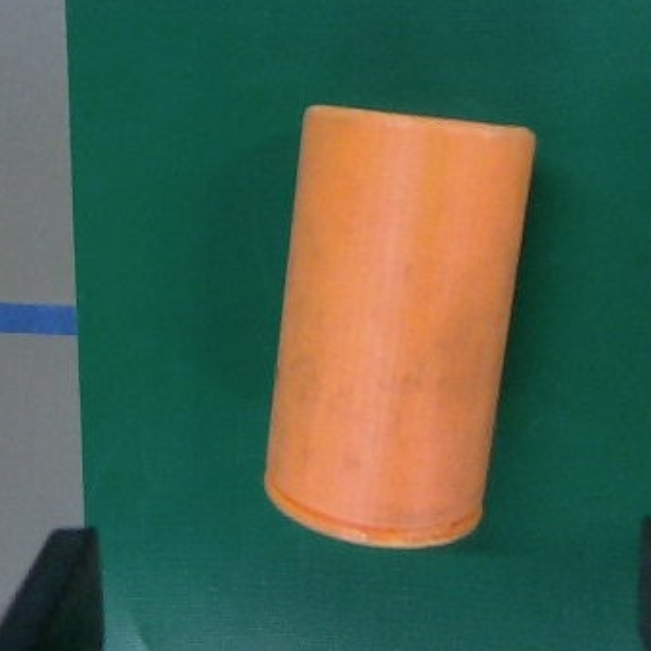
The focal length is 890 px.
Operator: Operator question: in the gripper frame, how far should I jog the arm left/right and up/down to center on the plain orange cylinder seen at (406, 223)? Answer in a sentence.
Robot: Move the gripper 0.008 meters to the right and 0.057 meters up.
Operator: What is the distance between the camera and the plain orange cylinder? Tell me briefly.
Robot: Approximately 0.164 meters.
